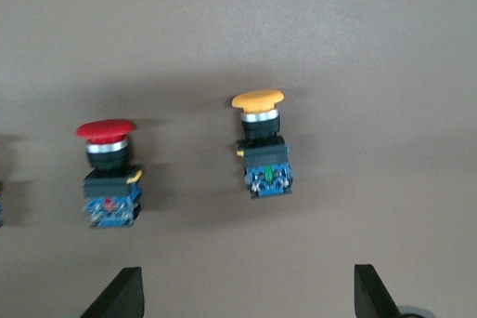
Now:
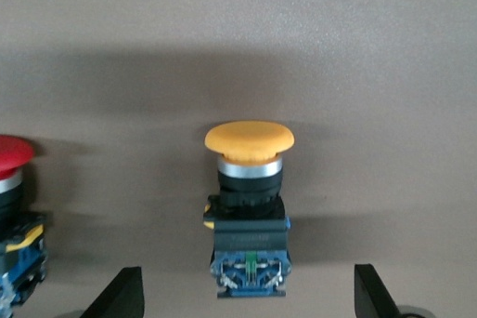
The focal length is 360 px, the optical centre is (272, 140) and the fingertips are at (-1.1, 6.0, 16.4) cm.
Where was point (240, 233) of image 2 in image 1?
[259, 155]
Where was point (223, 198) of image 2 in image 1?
[247, 136]
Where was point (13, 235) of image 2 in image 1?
[128, 174]
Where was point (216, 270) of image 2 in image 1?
[248, 180]
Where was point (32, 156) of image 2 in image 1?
[130, 129]
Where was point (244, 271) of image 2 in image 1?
[265, 179]
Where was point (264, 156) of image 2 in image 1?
[267, 106]
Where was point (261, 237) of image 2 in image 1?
[272, 156]
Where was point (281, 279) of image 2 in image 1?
[288, 183]
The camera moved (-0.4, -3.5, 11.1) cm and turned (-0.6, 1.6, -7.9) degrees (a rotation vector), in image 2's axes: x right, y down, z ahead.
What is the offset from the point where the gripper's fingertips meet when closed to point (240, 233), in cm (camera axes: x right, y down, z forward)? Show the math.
In image 1: (259, 155)
Lens distortion: small
Corrected for the turn = (259, 155) rotated by (0.6, -1.6, 7.9) degrees = (247, 149)
Disparity in y = 149 - 233 = -84 px
Pixels from centre = 149 - 140 = 9 px
Depth = (focal length * move down - pixels from centre * move ahead) / disparity = (360 * (-3.5) - 9 * 11.1) / (-84) = (-1260 - 99.9) / (-84) = -1359.9 / (-84) = 16.2 cm
Right of the camera = (x - centre x) * depth / focal length = (240 - 272) * 16.2 / 360 = -1.4 cm
Down from the camera = (y - centre y) * depth / focal length = (233 - 140) * 16.2 / 360 = 4.2 cm
Offset = (right, down, depth) - fingertips = (-1.4, 4.2, 16.2) - (-1.1, 6.0, 16.4) = (-0.3, -1.8, -0.2) cm
Between the fingers? no
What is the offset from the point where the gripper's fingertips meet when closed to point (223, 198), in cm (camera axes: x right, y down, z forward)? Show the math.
In image 1: (247, 136)
Lens distortion: small
Corrected for the turn = (247, 136) rotated by (0.6, -1.6, 7.9) degrees = (238, 128)
Disparity in y = 128 - 198 = -70 px
Pixels from centre = 128 - 140 = -12 px
Depth = (focal length * move down - pixels from centre * move ahead) / disparity = (360 * (-3.5) - (-12) * 11.1) / (-70) = (-1260 - (-133.2)) / (-70) = -1126.8 / (-70) = 16.1 cm
Right of the camera = (x - centre x) * depth / focal length = (223 - 272) * 16.1 / 360 = -2.2 cm
Down from the camera = (y - centre y) * depth / focal length = (198 - 140) * 16.1 / 360 = 2.6 cm
Offset = (right, down, depth) - fingertips = (-2.2, 2.6, 16.1) - (-1.1, 6.0, 16.4) = (-1.1, -3.4, -0.3) cm
Between the fingers? no
